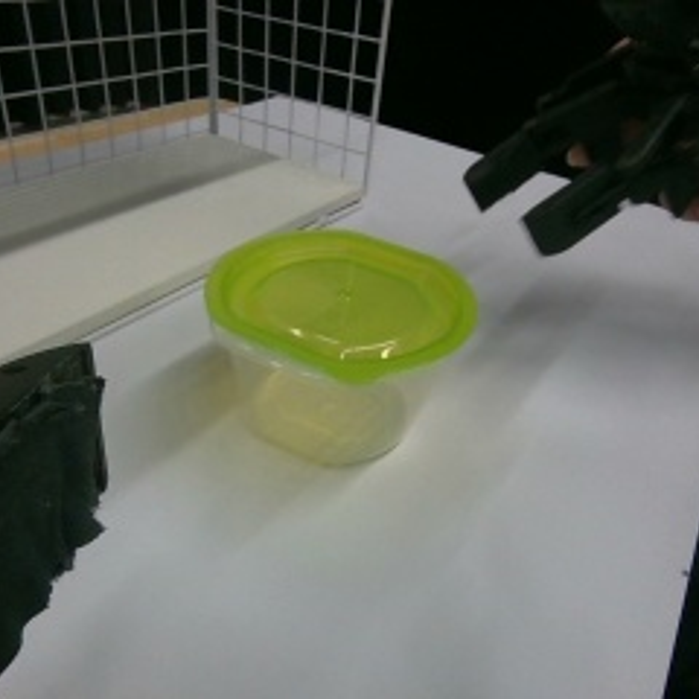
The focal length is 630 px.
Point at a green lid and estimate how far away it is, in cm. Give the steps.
Position in the image: (350, 304)
Endpoints: (219, 262), (459, 343)
Apparent size = sqrt((459 - 219)**2 + (343 - 262)**2) = 253 px
True size ~ 10.0 cm
Depth = focal length * true size / apparent size = 630 * 10.0 / 253 = 24.9 cm
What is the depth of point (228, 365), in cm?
30.4
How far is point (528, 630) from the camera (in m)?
0.21
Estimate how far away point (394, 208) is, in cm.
48.5
